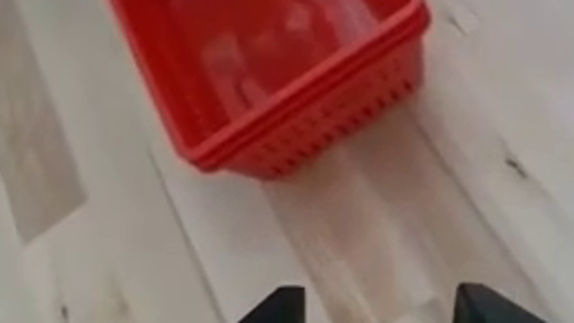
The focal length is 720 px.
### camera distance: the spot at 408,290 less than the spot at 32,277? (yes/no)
yes

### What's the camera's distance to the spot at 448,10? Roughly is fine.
35 cm

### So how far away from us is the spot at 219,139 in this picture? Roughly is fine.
28 cm

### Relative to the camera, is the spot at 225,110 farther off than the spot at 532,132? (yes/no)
yes

